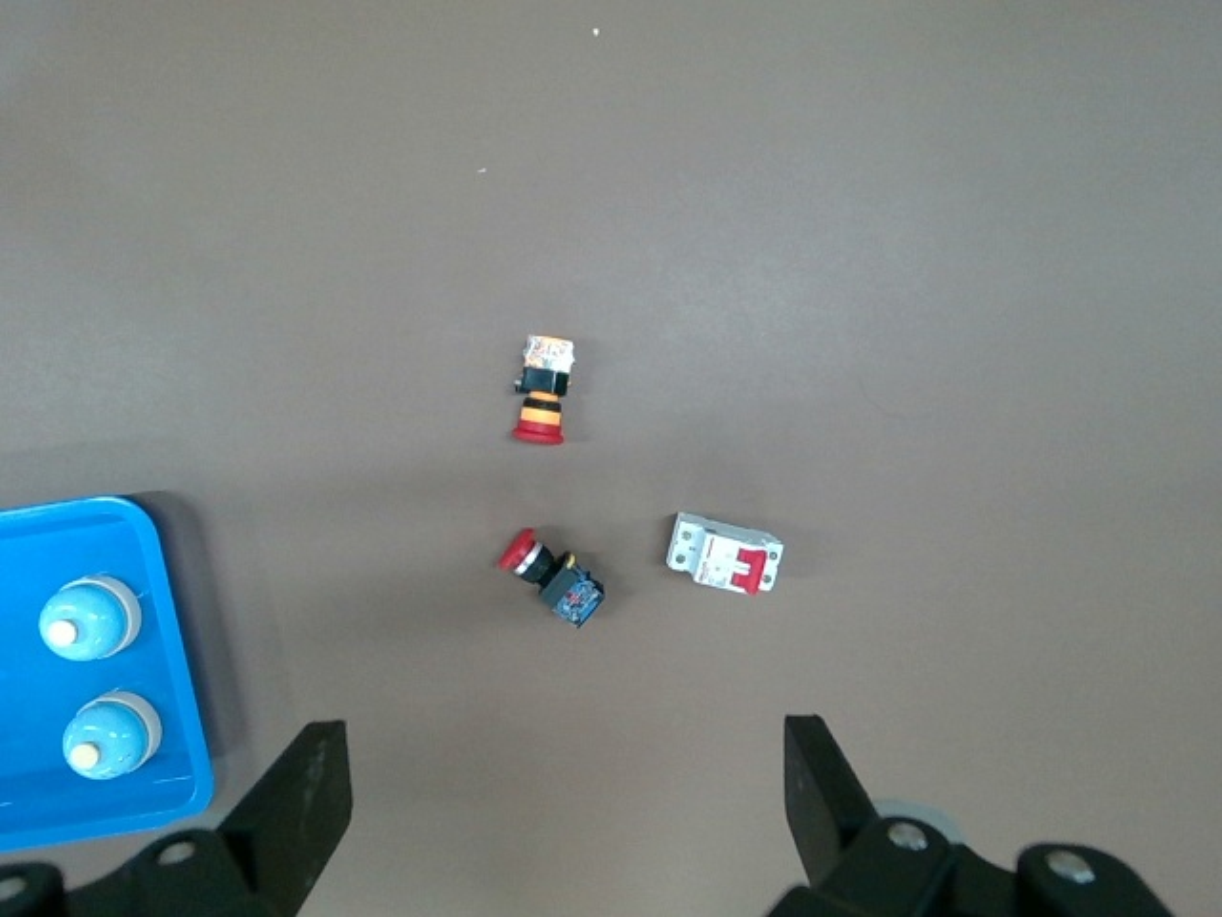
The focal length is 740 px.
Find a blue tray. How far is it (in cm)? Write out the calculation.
Pixel: (62, 543)
Edge pixels: (59, 502), (109, 833)
Span in pixels = √((109 - 59)² + (833 - 502)²) = 335 px
Actual span ≈ 26.4 cm
Distance from the camera = focal length × actual span / span in pixels = 740 × 26.4 / 335 = 58.3 cm
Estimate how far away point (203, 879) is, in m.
0.097
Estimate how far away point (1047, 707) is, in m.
0.591
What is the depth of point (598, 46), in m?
0.533
